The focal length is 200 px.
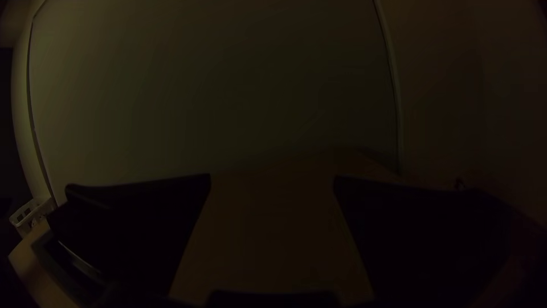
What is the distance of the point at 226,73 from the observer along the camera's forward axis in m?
0.540

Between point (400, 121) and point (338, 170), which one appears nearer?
point (338, 170)

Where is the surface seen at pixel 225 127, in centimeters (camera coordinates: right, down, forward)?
(-13.7, -0.8, 56.7)

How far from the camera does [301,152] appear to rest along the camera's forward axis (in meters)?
0.605

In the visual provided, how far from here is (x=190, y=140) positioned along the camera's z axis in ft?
1.848

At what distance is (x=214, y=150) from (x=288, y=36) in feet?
1.353

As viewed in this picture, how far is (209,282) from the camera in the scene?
0.590 feet

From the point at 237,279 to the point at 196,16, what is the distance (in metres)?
0.643

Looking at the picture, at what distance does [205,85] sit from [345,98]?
16.97 inches

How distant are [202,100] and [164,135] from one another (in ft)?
0.555

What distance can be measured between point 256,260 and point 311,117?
1.483 feet

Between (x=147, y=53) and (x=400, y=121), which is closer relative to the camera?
(x=147, y=53)

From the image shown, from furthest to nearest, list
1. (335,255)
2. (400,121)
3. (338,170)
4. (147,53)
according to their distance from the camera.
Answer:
1. (400,121)
2. (147,53)
3. (338,170)
4. (335,255)

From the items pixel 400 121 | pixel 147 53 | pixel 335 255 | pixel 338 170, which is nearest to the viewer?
pixel 335 255

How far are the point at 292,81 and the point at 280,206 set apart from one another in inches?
14.37

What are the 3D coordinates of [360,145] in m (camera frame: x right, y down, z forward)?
(0.303, 0.054, 0.628)

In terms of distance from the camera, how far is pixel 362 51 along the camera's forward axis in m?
0.569

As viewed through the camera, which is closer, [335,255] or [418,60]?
[335,255]

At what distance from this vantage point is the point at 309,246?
0.224 metres

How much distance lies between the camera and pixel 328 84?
57.7 cm

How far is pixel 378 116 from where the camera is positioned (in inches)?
24.30

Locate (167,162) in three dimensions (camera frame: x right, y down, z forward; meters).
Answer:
(-0.341, 0.107, 0.568)

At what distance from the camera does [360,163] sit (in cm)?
41.0
